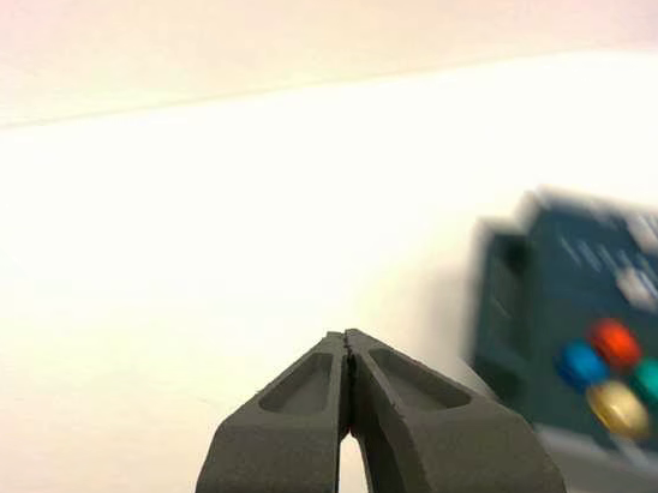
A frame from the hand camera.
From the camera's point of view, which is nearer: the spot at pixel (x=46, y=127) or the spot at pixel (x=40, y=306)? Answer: Going with the spot at pixel (x=40, y=306).
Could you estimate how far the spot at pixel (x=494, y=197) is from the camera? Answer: About 53.5 centimeters from the camera.
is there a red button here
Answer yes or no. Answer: yes
